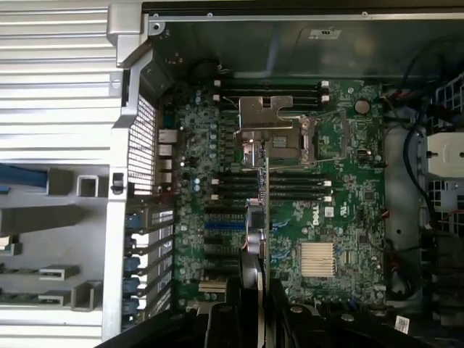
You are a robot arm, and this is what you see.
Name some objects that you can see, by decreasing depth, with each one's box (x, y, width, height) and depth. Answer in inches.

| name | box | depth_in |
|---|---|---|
| green computer motherboard | [164, 80, 221, 228] | 15.4 |
| black cable | [365, 216, 56, 38] | 15.0 |
| beige heatsink | [301, 242, 35, 36] | 14.7 |
| black cable | [387, 267, 30, 34] | 14.5 |
| black cable | [187, 58, 33, 22] | 14.3 |
| black cable | [402, 109, 36, 120] | 14.2 |
| black cable | [397, 35, 67, 58] | 11.8 |

